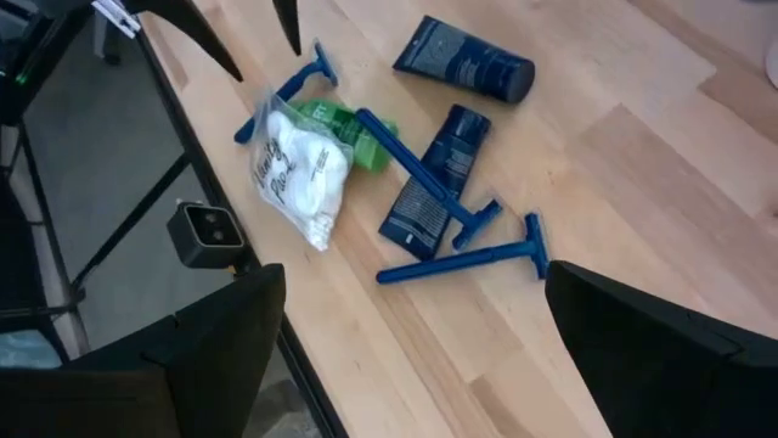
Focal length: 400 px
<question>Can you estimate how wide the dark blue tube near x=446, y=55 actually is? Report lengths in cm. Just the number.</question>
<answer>3.3</answer>
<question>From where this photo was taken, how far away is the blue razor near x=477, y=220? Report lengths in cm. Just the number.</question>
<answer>24.7</answer>
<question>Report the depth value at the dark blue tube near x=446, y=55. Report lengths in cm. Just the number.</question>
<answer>26.6</answer>
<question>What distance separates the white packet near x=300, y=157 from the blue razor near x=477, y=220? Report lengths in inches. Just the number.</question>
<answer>5.1</answer>
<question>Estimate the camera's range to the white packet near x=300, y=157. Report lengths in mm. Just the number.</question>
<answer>278</answer>
